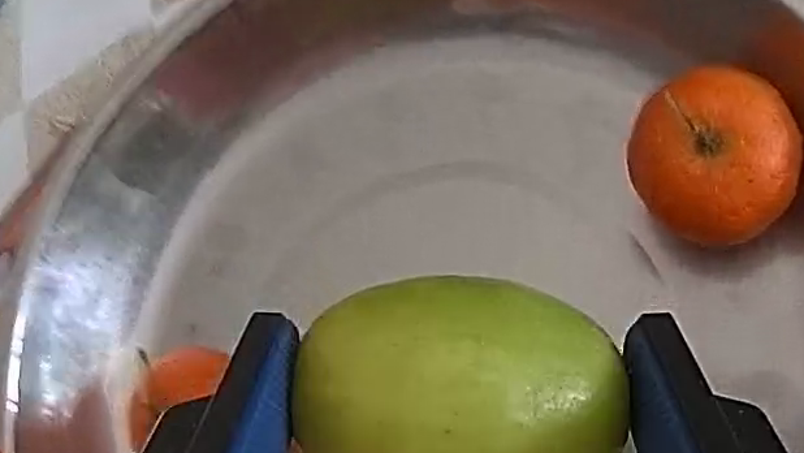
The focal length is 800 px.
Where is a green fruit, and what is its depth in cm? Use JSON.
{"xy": [440, 400], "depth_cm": 10.4}
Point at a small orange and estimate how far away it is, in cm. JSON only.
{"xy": [714, 158], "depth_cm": 14.9}
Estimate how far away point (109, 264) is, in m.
0.208
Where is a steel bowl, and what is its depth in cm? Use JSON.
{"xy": [418, 87], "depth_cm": 21.2}
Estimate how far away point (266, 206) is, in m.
0.214
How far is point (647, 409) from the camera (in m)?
0.105
